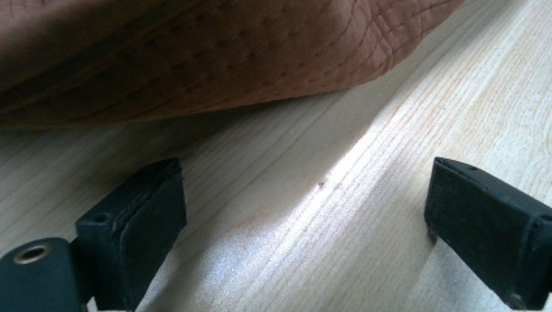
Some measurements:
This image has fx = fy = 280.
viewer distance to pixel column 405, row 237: 0.118 meters
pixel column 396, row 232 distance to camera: 0.119 meters
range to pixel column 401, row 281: 0.112 meters
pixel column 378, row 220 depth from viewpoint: 0.121 meters
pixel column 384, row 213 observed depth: 0.121 meters
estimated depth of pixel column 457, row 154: 0.121 meters
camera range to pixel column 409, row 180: 0.127 meters
